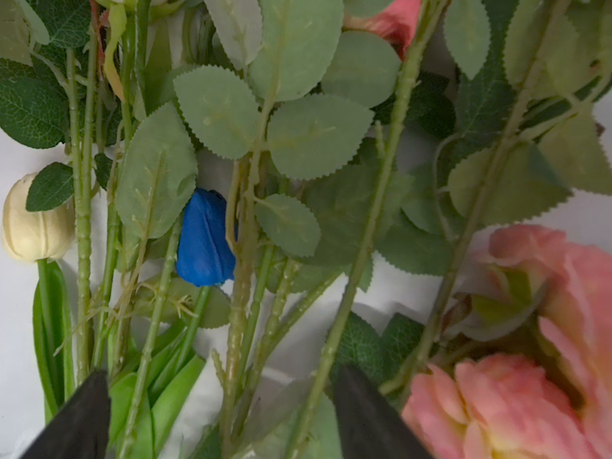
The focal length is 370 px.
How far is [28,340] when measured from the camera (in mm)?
183

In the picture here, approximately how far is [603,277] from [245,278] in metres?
0.117

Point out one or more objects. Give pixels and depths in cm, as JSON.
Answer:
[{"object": "deep blue tulip", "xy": [205, 237], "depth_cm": 15.9}, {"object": "cream tulip", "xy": [34, 226], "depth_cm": 15.3}, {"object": "pink flowers", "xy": [593, 327], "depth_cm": 14.4}]

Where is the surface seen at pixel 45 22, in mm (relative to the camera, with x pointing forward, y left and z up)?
(139, 120, 89)

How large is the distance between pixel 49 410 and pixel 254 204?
0.134 metres

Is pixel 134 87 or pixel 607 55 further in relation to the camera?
pixel 607 55

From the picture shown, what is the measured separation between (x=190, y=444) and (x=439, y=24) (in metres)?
0.220

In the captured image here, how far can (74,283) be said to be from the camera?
0.180 m

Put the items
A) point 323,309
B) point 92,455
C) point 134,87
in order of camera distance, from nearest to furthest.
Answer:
point 92,455 → point 134,87 → point 323,309

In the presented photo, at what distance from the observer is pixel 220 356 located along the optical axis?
0.188m

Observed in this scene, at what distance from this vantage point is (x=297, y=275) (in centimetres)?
17.9

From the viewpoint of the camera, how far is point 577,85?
165 mm

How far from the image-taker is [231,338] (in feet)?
0.532

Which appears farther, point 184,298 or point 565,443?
point 184,298

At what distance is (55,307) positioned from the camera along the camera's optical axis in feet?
0.550

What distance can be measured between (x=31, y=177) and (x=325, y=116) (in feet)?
0.496

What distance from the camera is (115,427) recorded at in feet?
0.522

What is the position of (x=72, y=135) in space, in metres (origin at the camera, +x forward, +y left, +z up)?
(0.155, 0.113, 0.042)
